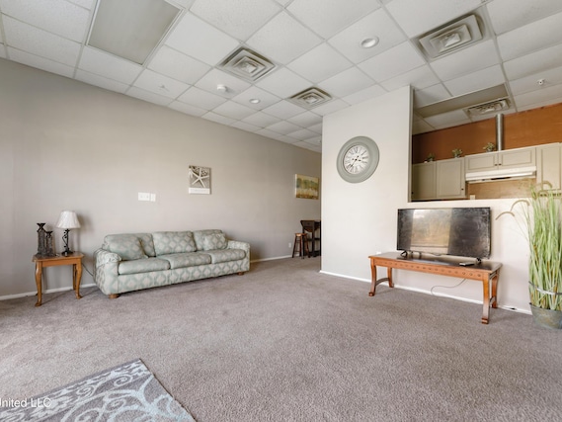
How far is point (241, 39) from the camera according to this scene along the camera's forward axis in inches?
110

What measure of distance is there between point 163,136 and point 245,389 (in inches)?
168

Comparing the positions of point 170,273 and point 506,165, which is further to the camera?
point 506,165

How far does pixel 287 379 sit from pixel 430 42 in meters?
3.53

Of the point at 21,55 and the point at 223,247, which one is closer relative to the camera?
the point at 21,55

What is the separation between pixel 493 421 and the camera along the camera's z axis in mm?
1311

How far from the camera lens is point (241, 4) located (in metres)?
2.34

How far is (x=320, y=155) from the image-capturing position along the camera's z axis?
7.63 m

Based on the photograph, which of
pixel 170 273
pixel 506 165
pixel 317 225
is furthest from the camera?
pixel 317 225

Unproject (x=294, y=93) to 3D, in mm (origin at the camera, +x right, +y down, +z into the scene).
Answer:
(219, -1849, 4036)

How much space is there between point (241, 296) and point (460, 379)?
2358 mm

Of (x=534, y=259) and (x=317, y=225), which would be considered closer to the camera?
(x=534, y=259)

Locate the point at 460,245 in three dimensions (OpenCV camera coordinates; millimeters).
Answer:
(2163, 416, 3089)

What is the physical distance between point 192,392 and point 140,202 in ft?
11.6

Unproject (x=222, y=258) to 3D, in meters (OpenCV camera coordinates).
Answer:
(-0.96, 0.78, 4.22)

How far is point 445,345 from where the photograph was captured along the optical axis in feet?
6.87

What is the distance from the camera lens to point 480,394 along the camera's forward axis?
151cm

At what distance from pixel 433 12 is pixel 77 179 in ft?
15.6

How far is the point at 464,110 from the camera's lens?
4497mm

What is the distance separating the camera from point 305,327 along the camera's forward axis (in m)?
2.41

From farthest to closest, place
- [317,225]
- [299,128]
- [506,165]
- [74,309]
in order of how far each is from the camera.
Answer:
[317,225] → [299,128] → [506,165] → [74,309]

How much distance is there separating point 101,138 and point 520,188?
6933 mm

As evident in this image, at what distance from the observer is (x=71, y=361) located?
1.84 metres
